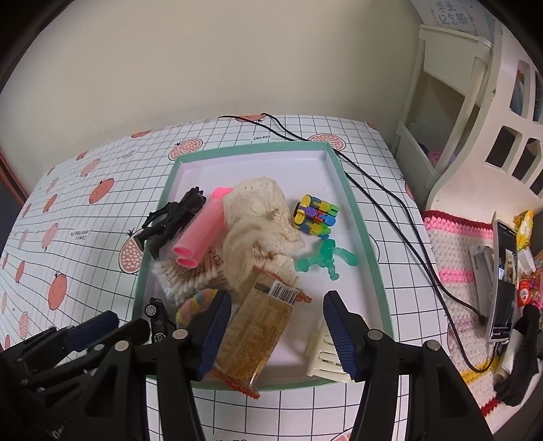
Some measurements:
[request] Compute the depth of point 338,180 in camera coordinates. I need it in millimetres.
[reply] approx. 254 mm
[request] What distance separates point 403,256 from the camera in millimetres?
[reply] approx. 212 mm
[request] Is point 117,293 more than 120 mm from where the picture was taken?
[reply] yes
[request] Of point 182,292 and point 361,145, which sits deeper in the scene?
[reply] point 361,145
